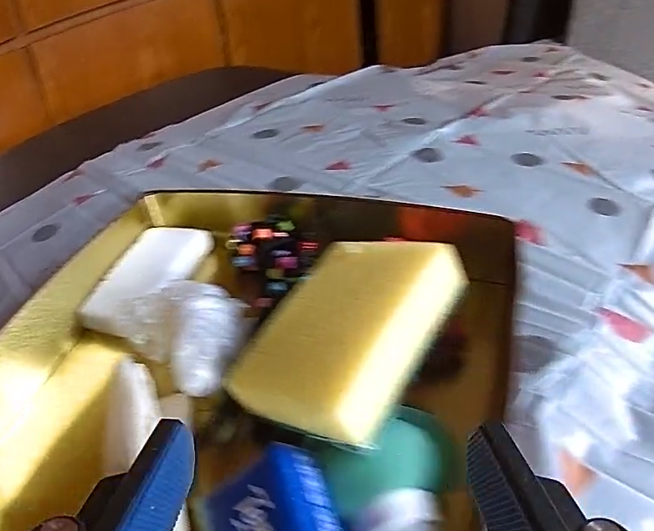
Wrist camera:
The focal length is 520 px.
I'd like to know which is nearer the camera: point (454, 460) or point (48, 69).

Point (454, 460)

Does point (138, 342) sit beyond the 100 mm mark from the camera? Write 1 for yes and 0 for no.

1

How far is point (608, 353) from point (138, 342)? (Unit: millimeters)

271 mm

Next: point (608, 353) or point (629, 239), which is closer to the camera?

Point (608, 353)

Now determine: point (368, 227) or point (477, 90), which is farther from the camera?

Point (477, 90)

